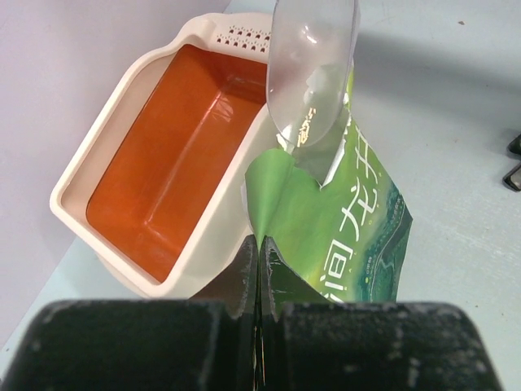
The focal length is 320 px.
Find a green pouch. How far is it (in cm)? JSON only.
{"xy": [340, 234], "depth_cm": 21.0}
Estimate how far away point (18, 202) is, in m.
0.50
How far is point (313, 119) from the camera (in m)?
0.20
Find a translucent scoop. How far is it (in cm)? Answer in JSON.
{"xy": [313, 32], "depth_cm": 20.0}
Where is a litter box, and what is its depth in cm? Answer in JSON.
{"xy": [147, 191], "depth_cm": 53.3}
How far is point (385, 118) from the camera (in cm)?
43.8
